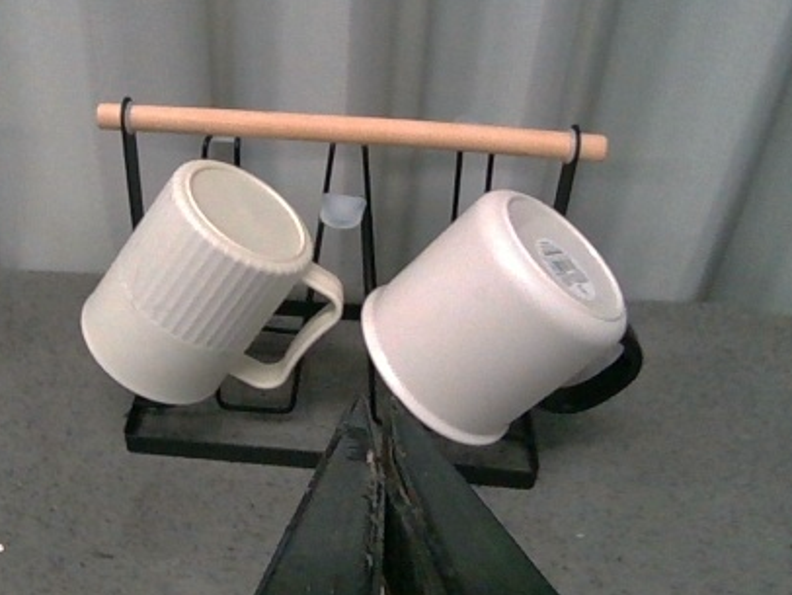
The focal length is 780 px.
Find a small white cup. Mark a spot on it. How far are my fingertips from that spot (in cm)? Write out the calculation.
Where the fingertips would meet: pixel (352, 416), depth ≈ 10.0 cm
Small white cup: pixel (510, 305), depth ≈ 31.7 cm
Forward = object depth − fingertip depth = 31.7 − 10.0 = 21.7 cm
Right of the fingertips ≈ 8.1 cm
Down from the fingertips ≈ 0.4 cm
Straight-line distance = √(forward² + right² + down²) = √(21.7² + 8.1² + 0.4²) = 23.2 cm
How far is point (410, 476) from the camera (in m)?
0.081
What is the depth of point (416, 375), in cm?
34.5
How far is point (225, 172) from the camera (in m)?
0.381
